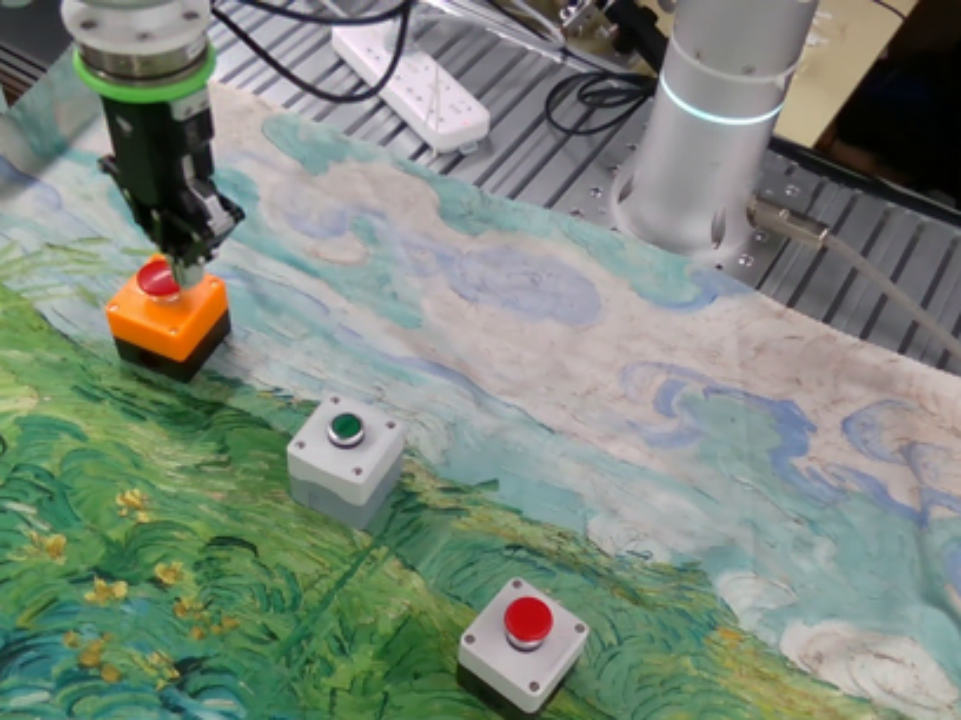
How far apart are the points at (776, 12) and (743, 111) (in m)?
0.104
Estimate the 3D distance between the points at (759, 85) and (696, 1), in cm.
9.7
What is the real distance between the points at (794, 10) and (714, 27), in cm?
7.0
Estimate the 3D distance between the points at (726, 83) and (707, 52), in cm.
3.4
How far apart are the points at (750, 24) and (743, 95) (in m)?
0.073
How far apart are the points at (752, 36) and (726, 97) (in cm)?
6.6
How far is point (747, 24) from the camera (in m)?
0.939
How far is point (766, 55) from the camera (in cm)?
96.4
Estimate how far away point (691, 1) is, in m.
0.968
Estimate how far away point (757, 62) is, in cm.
96.9
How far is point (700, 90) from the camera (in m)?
1.005
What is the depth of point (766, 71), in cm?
97.9
